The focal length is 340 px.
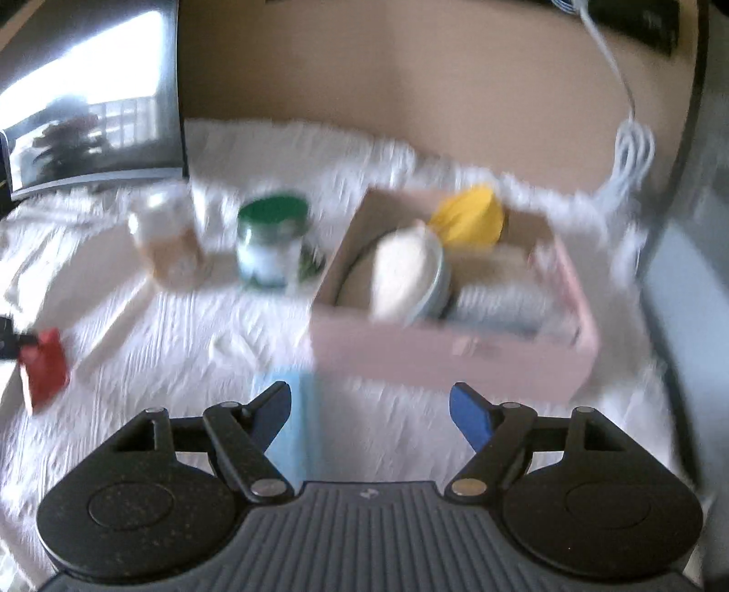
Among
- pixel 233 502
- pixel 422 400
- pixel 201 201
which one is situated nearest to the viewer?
pixel 233 502

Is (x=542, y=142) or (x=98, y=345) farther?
(x=542, y=142)

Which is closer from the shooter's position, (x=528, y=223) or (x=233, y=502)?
(x=233, y=502)

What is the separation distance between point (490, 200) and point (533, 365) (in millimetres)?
141

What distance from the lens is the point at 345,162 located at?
37.2 centimetres

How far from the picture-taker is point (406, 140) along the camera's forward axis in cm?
37.8

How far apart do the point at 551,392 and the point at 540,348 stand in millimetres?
51

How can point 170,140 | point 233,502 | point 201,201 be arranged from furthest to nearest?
1. point 201,201
2. point 170,140
3. point 233,502

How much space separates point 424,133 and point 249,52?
0.260 m

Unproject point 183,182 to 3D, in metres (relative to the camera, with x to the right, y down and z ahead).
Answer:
(-0.181, -0.123, 0.285)

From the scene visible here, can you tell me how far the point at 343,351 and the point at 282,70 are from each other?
365 millimetres

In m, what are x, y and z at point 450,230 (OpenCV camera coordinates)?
(0.071, -0.066, 0.281)

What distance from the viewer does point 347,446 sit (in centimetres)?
21.1

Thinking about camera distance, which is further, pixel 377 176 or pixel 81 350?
pixel 377 176

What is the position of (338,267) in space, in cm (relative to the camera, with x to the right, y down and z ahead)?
(-2.2, -3.1, 25.7)

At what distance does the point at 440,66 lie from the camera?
1.004 ft

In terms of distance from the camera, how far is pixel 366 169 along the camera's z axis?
1.221 ft

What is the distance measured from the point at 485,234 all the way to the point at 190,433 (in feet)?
0.865

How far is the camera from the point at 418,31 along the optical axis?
0.283 meters

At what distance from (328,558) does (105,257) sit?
0.465 metres

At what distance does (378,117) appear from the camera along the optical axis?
1.205ft

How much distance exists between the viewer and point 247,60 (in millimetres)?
344

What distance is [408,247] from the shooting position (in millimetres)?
244
